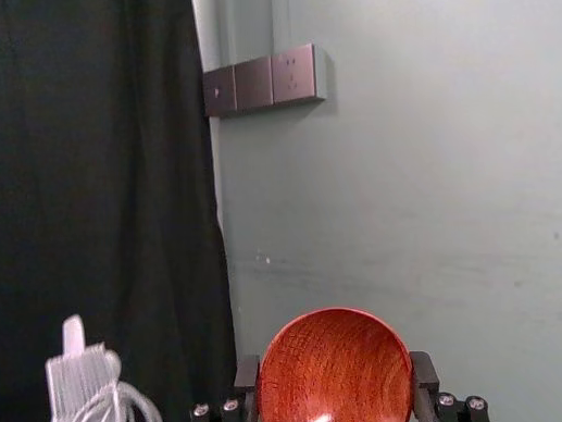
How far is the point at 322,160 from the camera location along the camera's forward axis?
0.755m

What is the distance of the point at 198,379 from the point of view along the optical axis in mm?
901

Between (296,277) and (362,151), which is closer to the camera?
(362,151)

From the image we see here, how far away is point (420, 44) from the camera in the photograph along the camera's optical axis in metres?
0.628

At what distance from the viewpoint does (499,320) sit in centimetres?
60.2

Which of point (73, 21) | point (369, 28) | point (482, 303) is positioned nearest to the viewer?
point (482, 303)

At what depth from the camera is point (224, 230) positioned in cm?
92.1

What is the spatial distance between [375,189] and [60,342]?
0.615 meters

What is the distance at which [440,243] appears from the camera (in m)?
0.644

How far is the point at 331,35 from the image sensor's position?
715 mm

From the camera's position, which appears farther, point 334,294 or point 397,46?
point 334,294

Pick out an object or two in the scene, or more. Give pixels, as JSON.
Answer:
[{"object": "glossy red-brown wooden spoon", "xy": [336, 368]}]

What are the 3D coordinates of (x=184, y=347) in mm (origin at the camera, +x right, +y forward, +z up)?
(-200, 897, -283)

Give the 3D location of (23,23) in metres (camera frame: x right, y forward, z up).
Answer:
(-0.414, 0.707, 0.302)

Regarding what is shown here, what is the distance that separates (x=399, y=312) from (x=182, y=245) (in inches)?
17.42

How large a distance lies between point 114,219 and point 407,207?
0.531 meters

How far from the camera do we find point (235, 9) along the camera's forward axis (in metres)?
0.830

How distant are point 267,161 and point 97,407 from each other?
2.136ft
